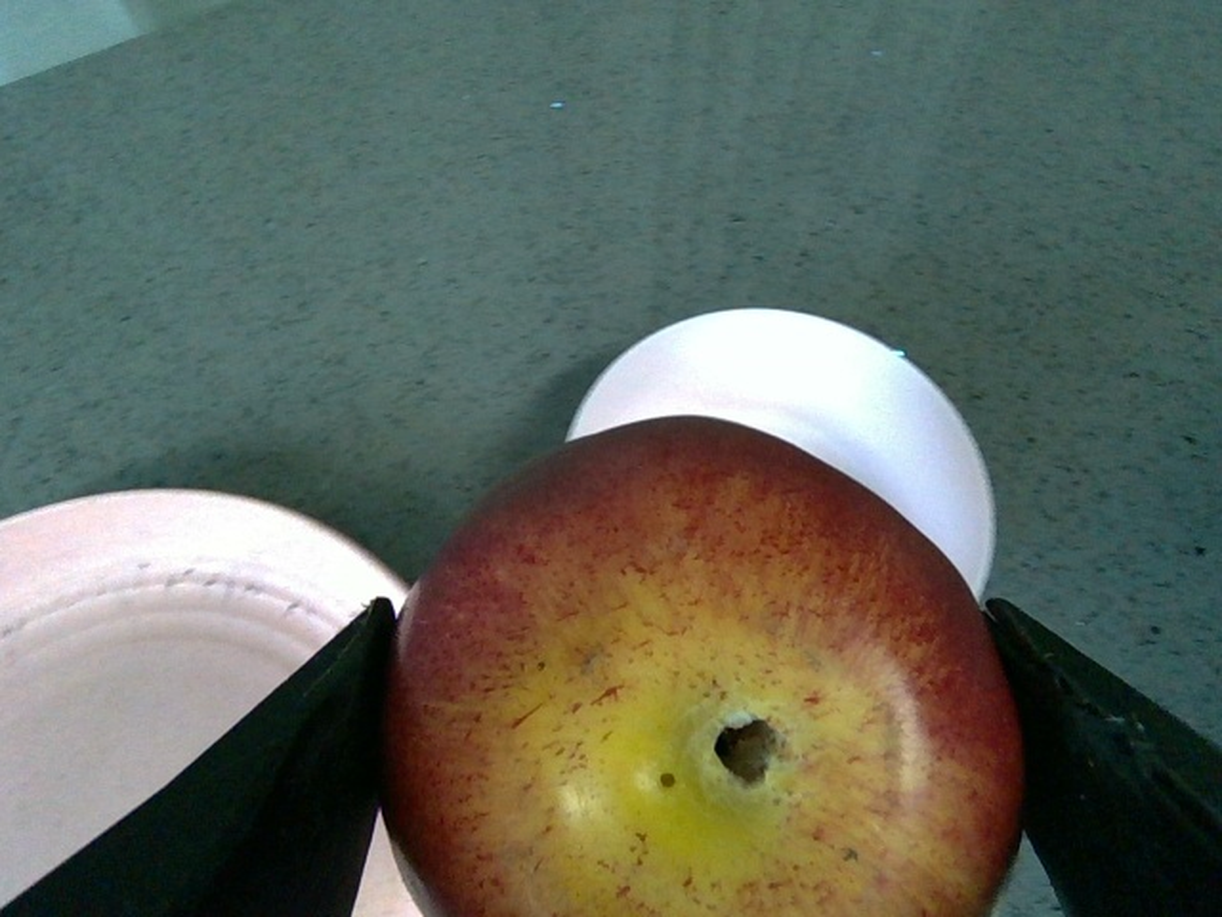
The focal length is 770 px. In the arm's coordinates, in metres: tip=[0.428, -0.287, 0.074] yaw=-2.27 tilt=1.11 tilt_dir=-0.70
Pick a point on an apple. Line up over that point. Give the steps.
Apple: pixel (694, 682)
Spot straight below the gripper: (676, 630)
Offset right in the image ≈ -0.001 m
Offset up in the image ≈ -0.015 m
Image right, in the arm's axes = (cos(yaw), sin(yaw)) = (cos(-2.27), sin(-2.27)) = (-0.644, -0.765)
Image up, in the arm's axes = (-sin(yaw), cos(yaw)) = (0.765, -0.644)
Move = offset right × image right + offset up × image up = -0.001 × (-0.644, -0.765) + (-0.015) × (0.765, -0.644) = (-0.011, 0.010) m
Goal = tip + move = (0.428, -0.287) + (-0.011, 0.010) = (0.417, -0.277) m
Length of the move = √((-0.011)² + 0.010²) = 0.015 m
Lined up before the move (within 0.02 m)? 0.015 < 0.02, so yes
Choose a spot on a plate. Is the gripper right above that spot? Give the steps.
Plate: pixel (799, 377)
Spot straight below the gripper: (676, 630)
Offset right in the image ≈ 0.054 m
Offset up in the image ≈ 0.124 m
Image right, in the arm's axes = (cos(yaw), sin(yaw)) = (cos(-2.27), sin(-2.27)) = (-0.644, -0.765)
Image up, in the arm's axes = (-sin(yaw), cos(yaw)) = (0.765, -0.644)
Move = offset right × image right + offset up × image up = 0.054 × (-0.644, -0.765) + 0.124 × (0.765, -0.644) = (0.060, -0.121) m
Goal = tip + move = (0.428, -0.287) + (0.060, -0.121) = (0.488, -0.408) m
Length of the move = √(0.060² + (-0.121)²) = 0.135 m
Lined up (within 0.02 m)? 0.135 ≥ 0.02, so no
